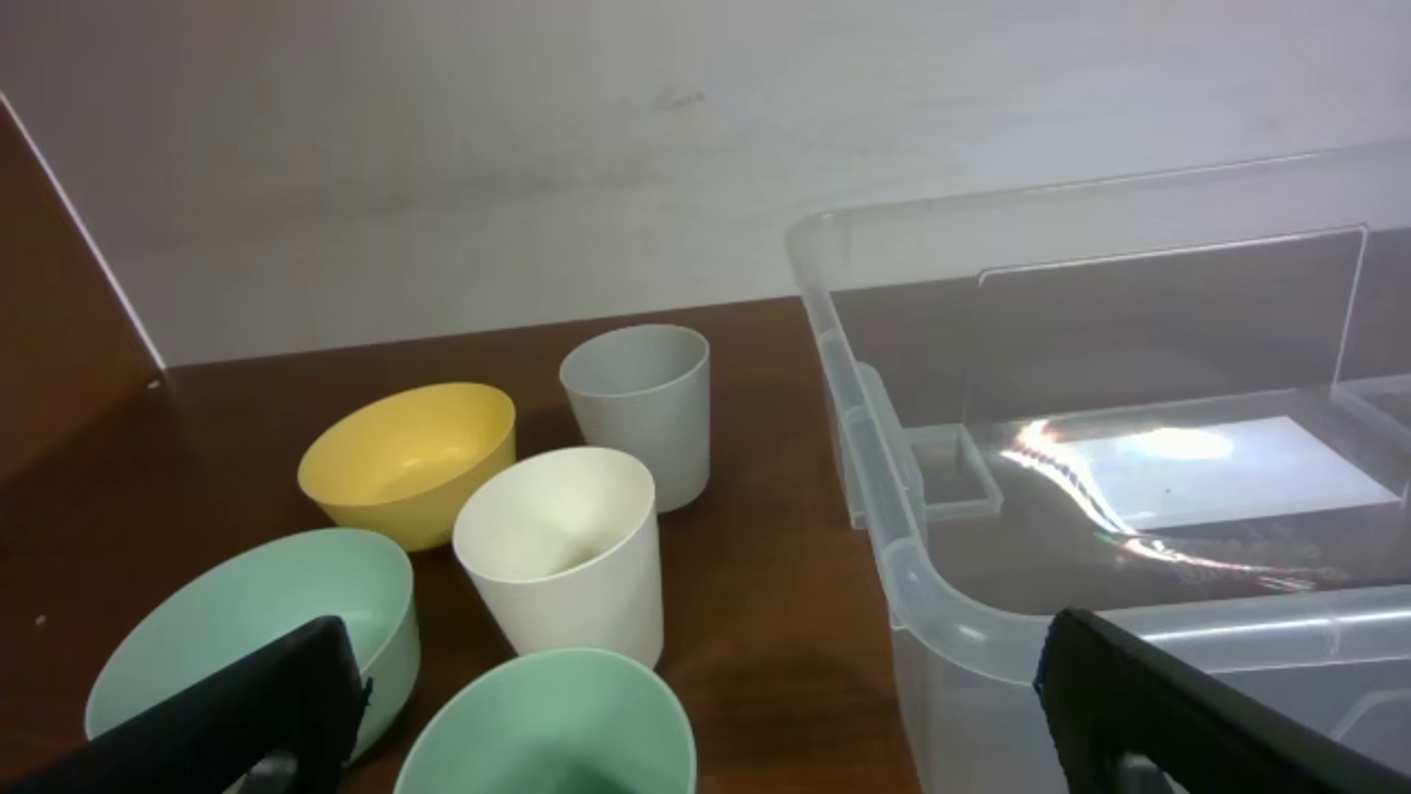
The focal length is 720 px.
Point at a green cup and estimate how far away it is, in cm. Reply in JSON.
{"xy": [565, 726], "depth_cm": 21.5}
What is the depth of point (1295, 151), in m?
0.56
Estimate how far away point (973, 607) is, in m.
0.11
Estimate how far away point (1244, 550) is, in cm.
30.9
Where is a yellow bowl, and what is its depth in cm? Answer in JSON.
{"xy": [393, 466], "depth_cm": 44.4}
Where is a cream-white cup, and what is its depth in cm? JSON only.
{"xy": [556, 526], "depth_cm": 30.9}
